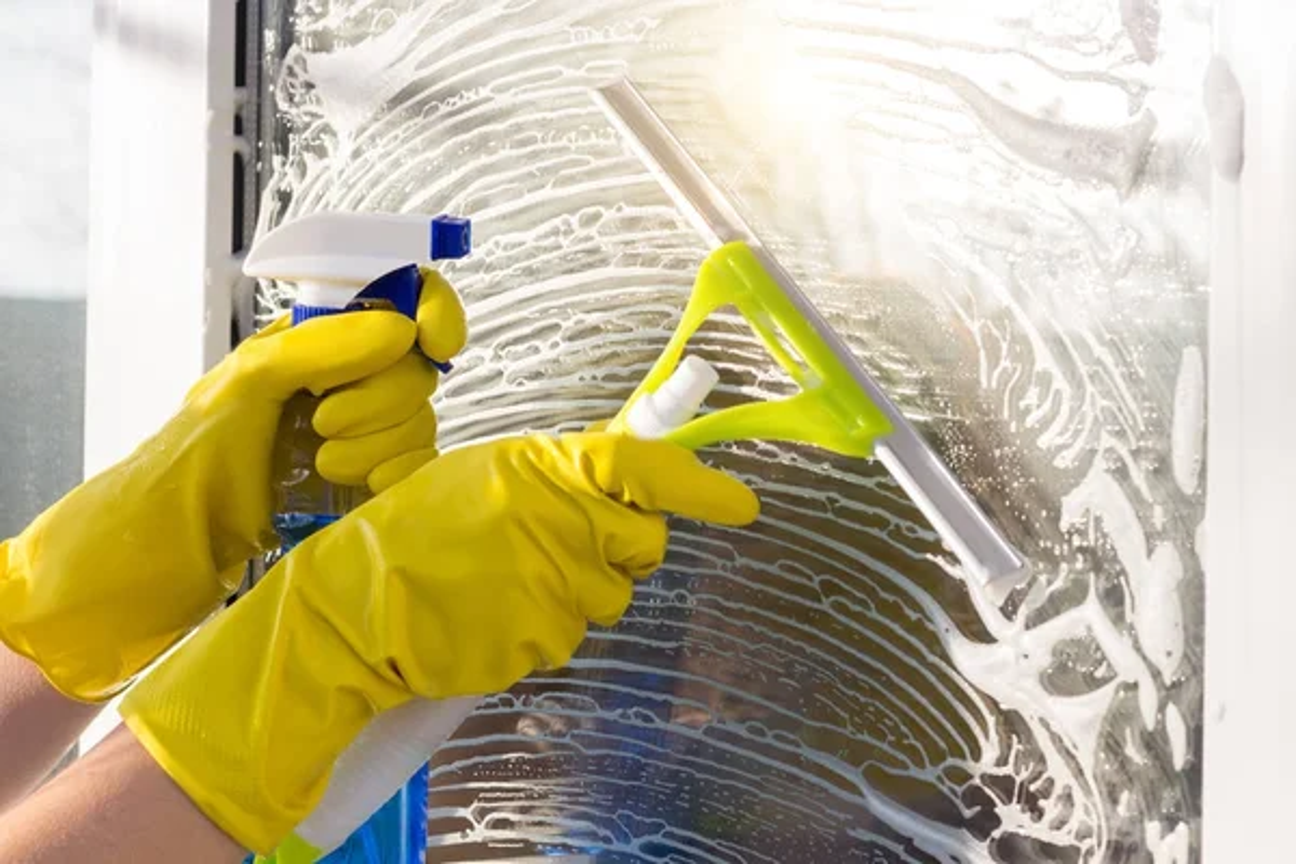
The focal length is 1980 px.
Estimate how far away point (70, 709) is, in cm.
89.0
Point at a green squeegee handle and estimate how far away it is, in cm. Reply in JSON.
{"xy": [789, 348], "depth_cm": 84.9}
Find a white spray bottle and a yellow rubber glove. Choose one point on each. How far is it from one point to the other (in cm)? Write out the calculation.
White spray bottle: pixel (340, 288), depth ≈ 84.5 cm
Yellow rubber glove: pixel (415, 612), depth ≈ 78.4 cm
Difference across the image ≈ 13.9 cm
Depth difference = 84.5 − 78.4 = 6.1 cm
Distance = √(difference across the image² + depth difference²) = √(13.9² + 6.1²) = 15.2 cm
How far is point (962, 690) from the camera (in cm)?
87.4
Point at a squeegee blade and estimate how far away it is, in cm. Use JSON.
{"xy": [888, 450], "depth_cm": 80.4}
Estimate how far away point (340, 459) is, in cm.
83.8
